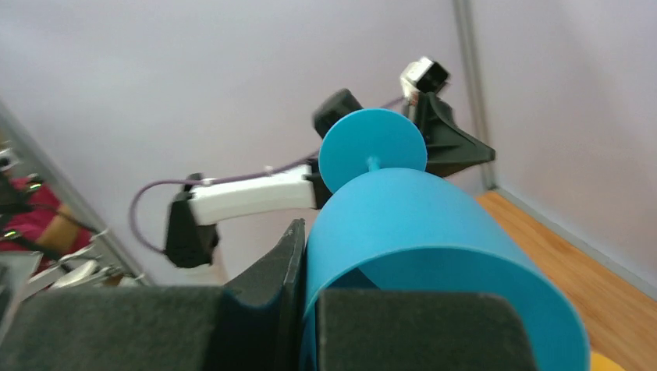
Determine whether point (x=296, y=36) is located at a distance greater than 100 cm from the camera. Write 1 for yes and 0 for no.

0

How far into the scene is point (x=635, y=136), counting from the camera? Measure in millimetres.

Approximately 520 mm.

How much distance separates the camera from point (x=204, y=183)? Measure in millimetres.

The camera is 500 mm from point (x=204, y=183).

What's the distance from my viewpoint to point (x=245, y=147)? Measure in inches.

The depth is 32.8 in.

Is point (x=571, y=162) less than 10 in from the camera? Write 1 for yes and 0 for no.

0

